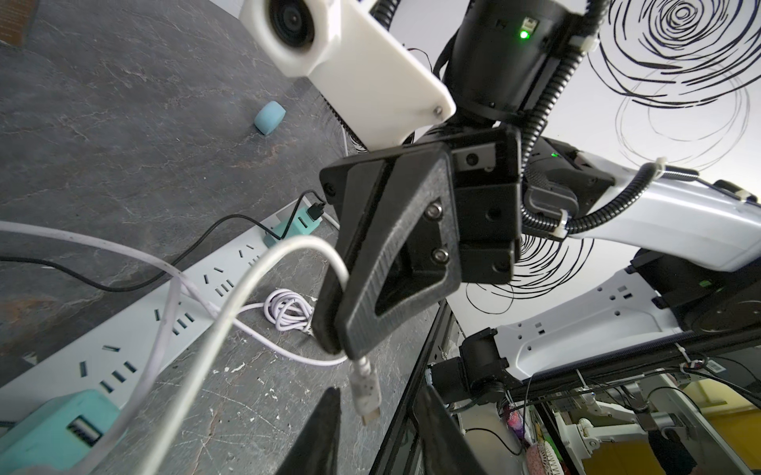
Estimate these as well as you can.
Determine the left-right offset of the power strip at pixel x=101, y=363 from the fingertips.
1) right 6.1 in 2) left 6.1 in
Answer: 2
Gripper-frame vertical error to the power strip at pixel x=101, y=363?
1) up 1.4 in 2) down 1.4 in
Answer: 2
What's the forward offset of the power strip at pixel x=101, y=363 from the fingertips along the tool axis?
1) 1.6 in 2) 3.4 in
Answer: 1
